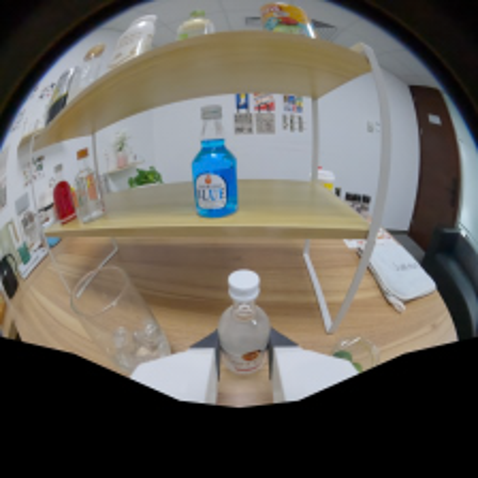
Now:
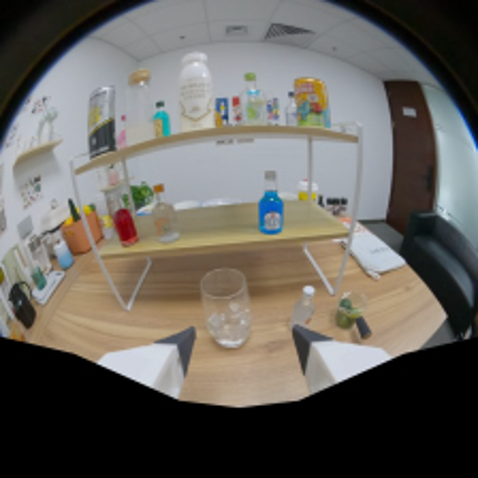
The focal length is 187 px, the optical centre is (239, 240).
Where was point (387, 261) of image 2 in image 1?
[415, 284]
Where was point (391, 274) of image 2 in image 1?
[418, 303]
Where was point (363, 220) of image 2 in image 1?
[386, 230]
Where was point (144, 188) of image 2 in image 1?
[151, 173]
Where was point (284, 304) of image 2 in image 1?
hidden
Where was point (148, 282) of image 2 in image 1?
[104, 270]
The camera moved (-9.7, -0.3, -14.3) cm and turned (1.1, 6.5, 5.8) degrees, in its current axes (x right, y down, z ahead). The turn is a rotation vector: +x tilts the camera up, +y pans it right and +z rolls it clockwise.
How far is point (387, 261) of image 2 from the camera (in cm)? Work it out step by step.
In image 1: (415, 284)
Lens distortion: too large to triangulate
Depth by eye: about 41.2 cm
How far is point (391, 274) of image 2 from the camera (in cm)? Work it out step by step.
In image 1: (418, 303)
Lens distortion: too large to triangulate
Depth by eye: about 39.0 cm
